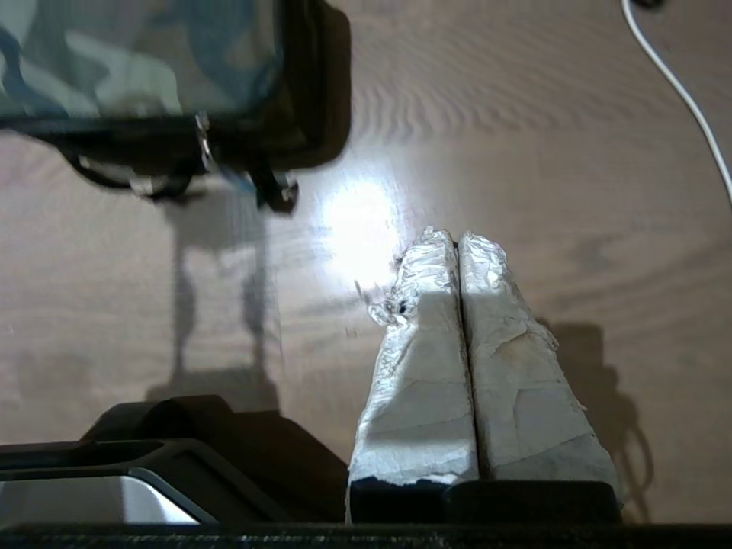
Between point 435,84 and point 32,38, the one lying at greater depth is point 435,84.
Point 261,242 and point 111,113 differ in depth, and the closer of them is point 111,113.
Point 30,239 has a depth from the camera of 0.658 meters.
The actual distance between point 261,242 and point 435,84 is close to 0.280 meters.
